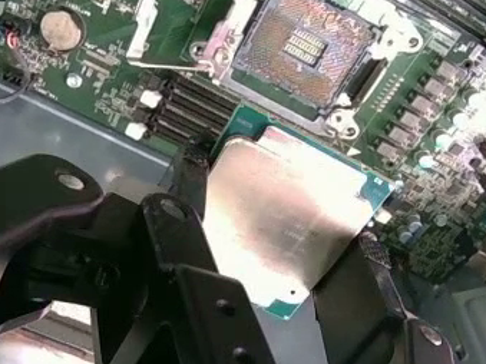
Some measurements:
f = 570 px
<question>How far does the chip lie from the point of view of this shot?
A: 29cm
B: 7cm
C: 60cm
D: 14cm</question>
<answer>A</answer>
<question>Let's figure out how wide the chip is.
A: 6cm
B: 12cm</question>
<answer>A</answer>
<question>Camera distance of the motherboard?
A: 103cm
B: 54cm
C: 29cm
D: 194cm</question>
<answer>C</answer>
